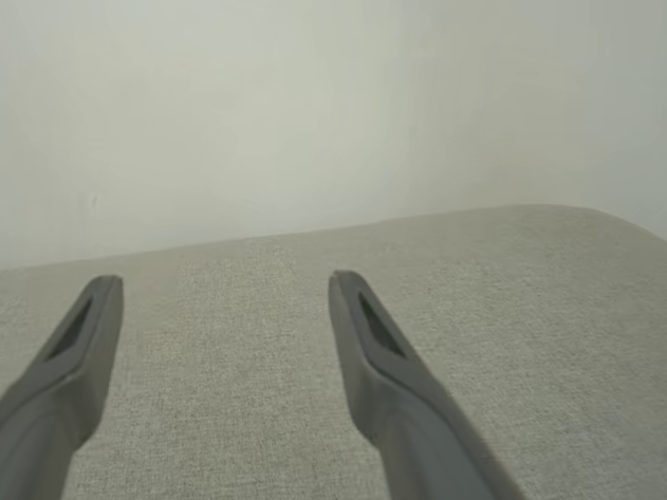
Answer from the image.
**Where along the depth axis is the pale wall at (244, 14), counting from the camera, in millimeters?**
507 mm.

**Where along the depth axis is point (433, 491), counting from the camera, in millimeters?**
69 mm.

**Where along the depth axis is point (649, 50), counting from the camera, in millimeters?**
611 mm.

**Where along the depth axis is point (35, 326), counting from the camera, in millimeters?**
306 mm.

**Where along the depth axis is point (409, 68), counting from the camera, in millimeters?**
563 mm.

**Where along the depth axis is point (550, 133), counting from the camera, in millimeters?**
624 mm.

